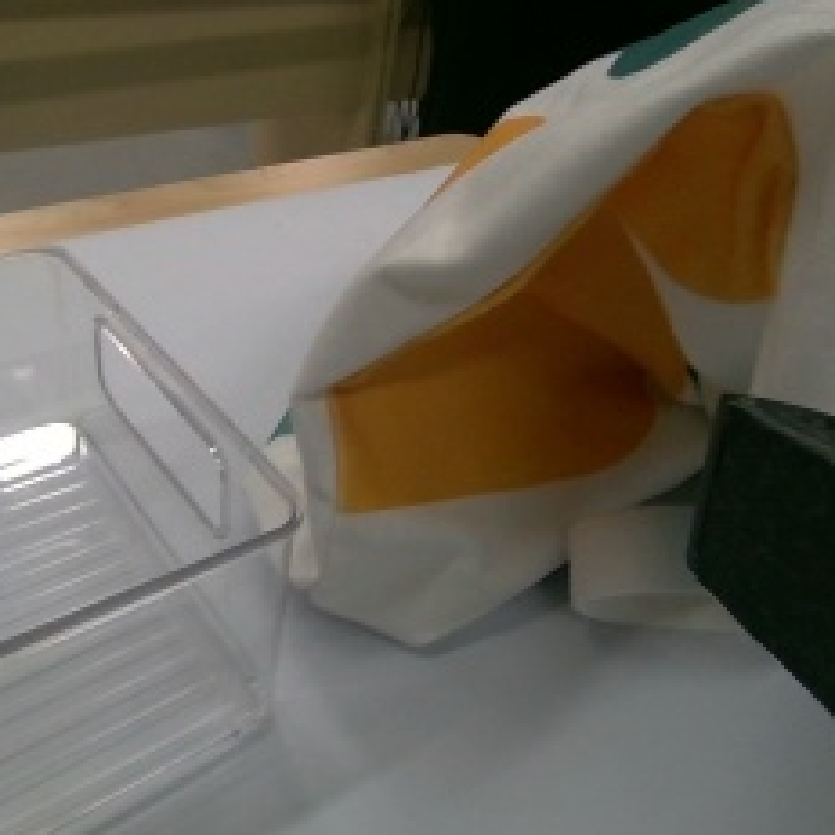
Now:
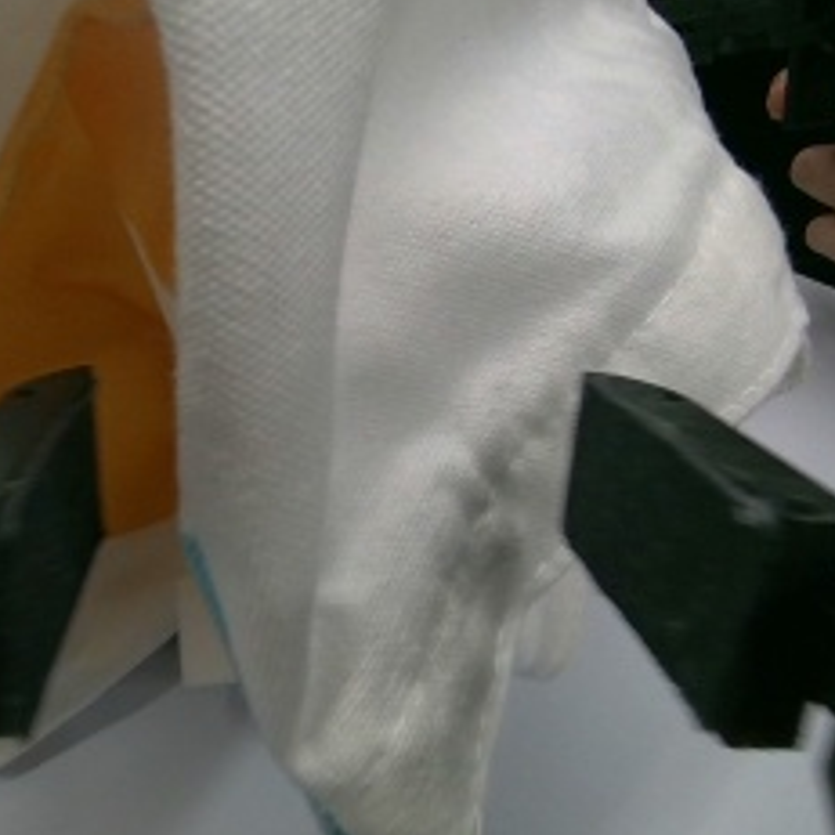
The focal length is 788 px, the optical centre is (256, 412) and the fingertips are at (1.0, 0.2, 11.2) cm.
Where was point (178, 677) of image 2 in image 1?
[565, 599]
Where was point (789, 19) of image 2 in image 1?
out of view
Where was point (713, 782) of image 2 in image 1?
out of view
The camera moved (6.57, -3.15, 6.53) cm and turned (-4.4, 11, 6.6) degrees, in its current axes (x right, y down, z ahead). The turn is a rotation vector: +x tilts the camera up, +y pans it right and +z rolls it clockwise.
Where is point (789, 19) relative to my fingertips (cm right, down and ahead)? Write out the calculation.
Match in image 1: out of view, so can't triangulate
Depth ≈ 25.7 cm
Right of the camera ≈ 17.6 cm
Down from the camera ≈ -13.0 cm
Offset = (right, down, depth) − fingertips = (17.6, -13.0, 25.7) − (1.0, 0.2, 11.2) = (16.6, -13.2, 14.5) cm
Would the fingertips close on that exact spot? no
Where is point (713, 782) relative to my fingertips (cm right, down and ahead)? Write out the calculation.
Match in image 1: out of view, so can't triangulate
Depth ≈ 18.6 cm
Right of the camera = (x − centre x) × depth ÷ focal length = (713 − 256) × 18.6 ÷ 788 = 10.8 cm
Down from the camera = (y − centre y) × depth ÷ focal length = (782 − 412) × 18.6 ÷ 788 = 8.7 cm
Offset = (right, down, depth) − fingertips = (10.8, 8.7, 18.6) − (1.0, 0.2, 11.2) = (9.8, 8.5, 7.4) cm
Would the fingertips close on that exact spot? no
